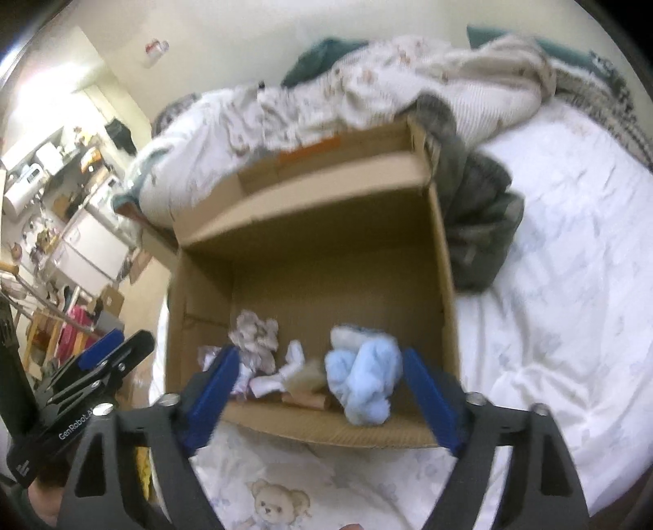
Q1. The spot at pixel (535, 288) vs the spot at pixel (213, 209), which is nearer the lens?
A1. It's the spot at pixel (535, 288).

Q2. Distance between the spot at pixel (207, 450) and the spot at pixel (204, 139) please
A2. Estimated: 69.7 cm.

Q3. Checking: how far is the grey-green garment from my camera right now?
A3. 22.8 cm or so.

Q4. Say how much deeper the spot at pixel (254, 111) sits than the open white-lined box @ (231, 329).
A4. The camera can't see the open white-lined box from here.

Q5. I want to know how far the patterned cloth @ (255, 339) is from the camera.
A5. The depth is 27.6 cm.

Q6. What's the camera depth reading for the open cardboard box @ (311, 270)?
A6. 30.8 cm from the camera.

Q7. What's the additional depth of the spot at pixel (265, 303) compared with the light blue plush @ (363, 380)?
A7. by 14.9 cm

